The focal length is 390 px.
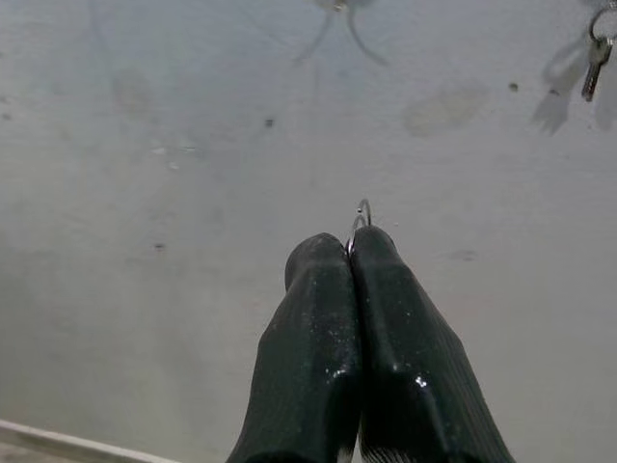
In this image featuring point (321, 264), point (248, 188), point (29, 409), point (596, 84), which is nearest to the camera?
point (321, 264)

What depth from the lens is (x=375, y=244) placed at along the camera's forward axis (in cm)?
8.5

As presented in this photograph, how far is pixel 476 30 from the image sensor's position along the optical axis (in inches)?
12.68

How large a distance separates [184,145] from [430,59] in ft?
0.89

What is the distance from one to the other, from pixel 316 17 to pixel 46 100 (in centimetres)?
33.4

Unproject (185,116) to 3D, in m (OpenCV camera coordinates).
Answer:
(-0.131, -0.119, 0.424)

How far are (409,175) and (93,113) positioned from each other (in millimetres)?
363

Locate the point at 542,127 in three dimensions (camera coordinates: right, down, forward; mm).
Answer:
(208, -87, 343)

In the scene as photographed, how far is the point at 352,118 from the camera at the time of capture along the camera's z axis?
380mm

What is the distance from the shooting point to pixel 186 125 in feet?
1.41

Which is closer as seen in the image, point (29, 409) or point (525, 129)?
point (525, 129)

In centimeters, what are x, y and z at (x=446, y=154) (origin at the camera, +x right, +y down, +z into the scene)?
(13.5, -6.8, 37.4)

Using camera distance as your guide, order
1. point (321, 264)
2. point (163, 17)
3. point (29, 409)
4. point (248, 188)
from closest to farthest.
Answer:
point (321, 264), point (163, 17), point (248, 188), point (29, 409)

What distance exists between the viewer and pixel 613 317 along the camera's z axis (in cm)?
41.1

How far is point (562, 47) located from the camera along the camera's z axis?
1.025 ft

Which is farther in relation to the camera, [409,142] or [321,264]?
[409,142]

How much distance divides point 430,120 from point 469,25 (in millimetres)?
82

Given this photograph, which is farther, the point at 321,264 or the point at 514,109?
the point at 514,109

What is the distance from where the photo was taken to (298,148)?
1.340 ft

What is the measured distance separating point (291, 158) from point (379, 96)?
0.11 m

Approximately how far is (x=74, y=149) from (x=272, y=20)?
298mm

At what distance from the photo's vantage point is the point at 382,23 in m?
0.34

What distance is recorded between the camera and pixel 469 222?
0.40m
